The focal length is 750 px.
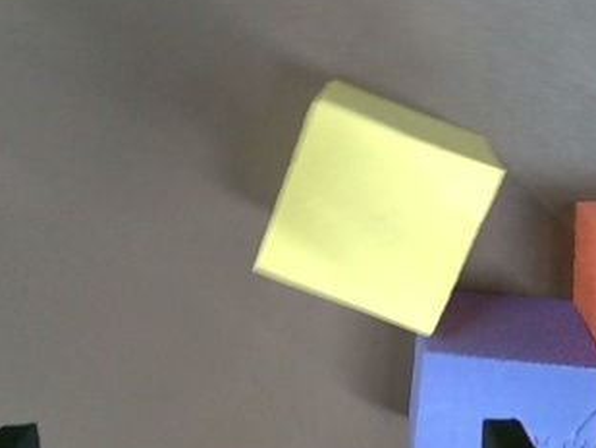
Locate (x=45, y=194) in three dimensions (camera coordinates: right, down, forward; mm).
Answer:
(-105, -13, 311)

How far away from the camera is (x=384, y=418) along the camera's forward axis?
32.0 cm

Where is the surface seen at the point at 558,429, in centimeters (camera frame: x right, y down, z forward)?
(8.6, 6.7, 24.9)

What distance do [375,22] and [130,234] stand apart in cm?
13.2

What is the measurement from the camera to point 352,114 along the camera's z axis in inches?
8.89

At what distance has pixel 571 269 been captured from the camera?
292mm

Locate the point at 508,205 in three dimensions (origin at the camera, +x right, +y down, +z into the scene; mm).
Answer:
(81, -7, 287)

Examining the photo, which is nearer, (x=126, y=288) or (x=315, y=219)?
(x=315, y=219)

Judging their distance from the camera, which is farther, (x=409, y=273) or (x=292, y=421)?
(x=292, y=421)

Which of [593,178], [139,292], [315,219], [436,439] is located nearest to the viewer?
[315,219]

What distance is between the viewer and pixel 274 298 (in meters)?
0.311

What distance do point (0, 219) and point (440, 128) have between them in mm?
187

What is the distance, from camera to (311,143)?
0.229m

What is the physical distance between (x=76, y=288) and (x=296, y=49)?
0.455 feet

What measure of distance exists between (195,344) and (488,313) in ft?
0.404

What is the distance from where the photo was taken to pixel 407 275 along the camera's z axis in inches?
9.38

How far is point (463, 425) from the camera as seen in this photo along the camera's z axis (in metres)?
0.254

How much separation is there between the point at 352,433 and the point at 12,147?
7.30 inches

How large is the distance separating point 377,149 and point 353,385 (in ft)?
0.419

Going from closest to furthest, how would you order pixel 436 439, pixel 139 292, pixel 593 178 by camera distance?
pixel 436 439 → pixel 593 178 → pixel 139 292

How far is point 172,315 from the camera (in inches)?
12.58

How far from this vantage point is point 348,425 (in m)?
0.324

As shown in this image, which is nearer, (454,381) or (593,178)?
(454,381)
